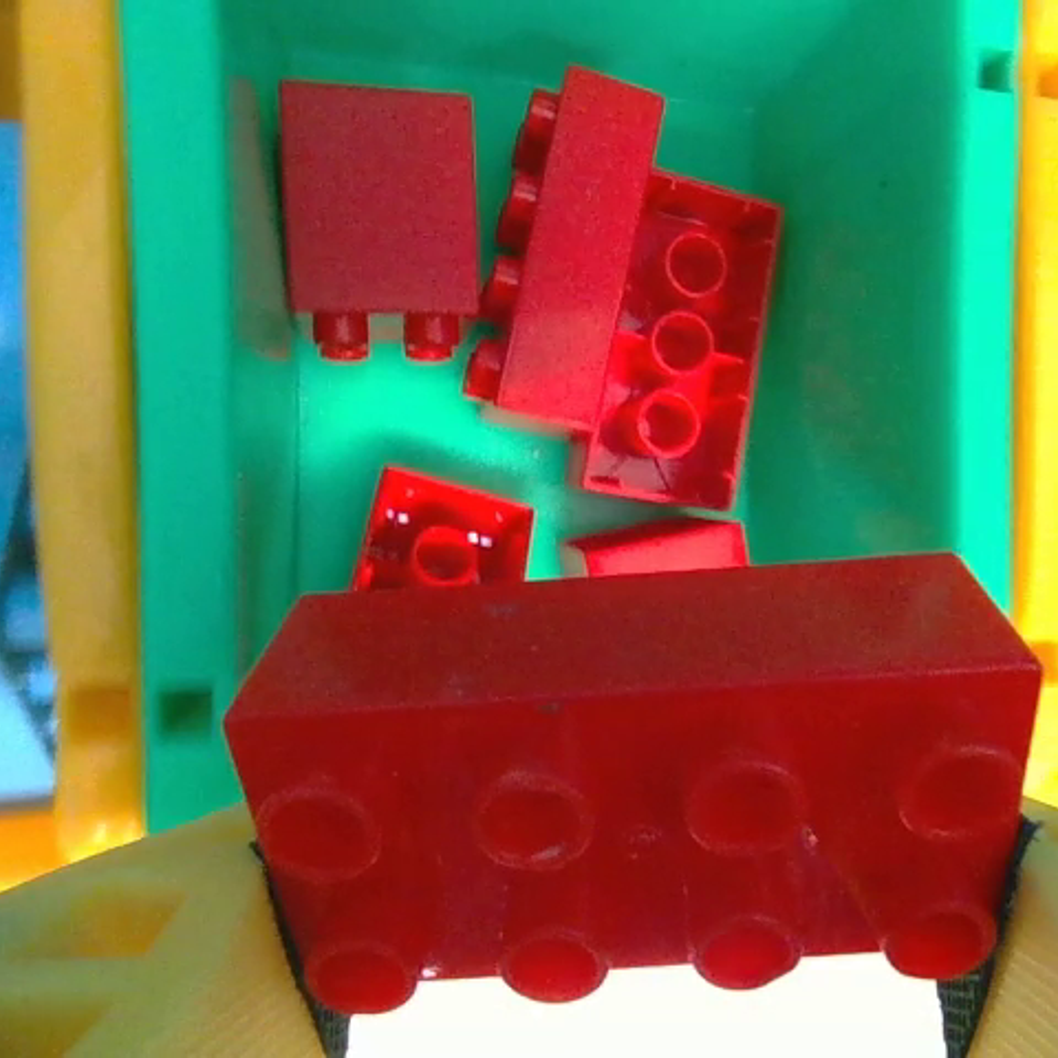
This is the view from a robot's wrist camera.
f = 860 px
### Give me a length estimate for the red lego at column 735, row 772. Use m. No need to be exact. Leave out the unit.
0.06

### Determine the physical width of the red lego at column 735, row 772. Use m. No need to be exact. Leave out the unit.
0.03

